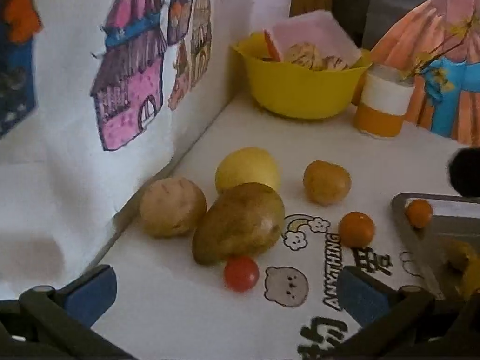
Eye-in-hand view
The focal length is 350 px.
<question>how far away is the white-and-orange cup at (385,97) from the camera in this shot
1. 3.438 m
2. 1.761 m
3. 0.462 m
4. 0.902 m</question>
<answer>3</answer>
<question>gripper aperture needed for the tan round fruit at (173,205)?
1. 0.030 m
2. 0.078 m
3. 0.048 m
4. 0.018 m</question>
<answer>3</answer>
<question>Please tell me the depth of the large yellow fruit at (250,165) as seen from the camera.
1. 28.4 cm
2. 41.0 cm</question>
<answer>1</answer>
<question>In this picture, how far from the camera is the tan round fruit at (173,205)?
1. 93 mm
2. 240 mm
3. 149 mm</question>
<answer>2</answer>
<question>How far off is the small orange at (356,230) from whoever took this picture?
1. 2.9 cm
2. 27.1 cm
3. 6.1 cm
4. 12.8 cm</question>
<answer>2</answer>
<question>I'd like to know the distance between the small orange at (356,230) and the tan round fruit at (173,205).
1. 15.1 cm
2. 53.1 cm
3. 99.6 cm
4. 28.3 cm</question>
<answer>1</answer>
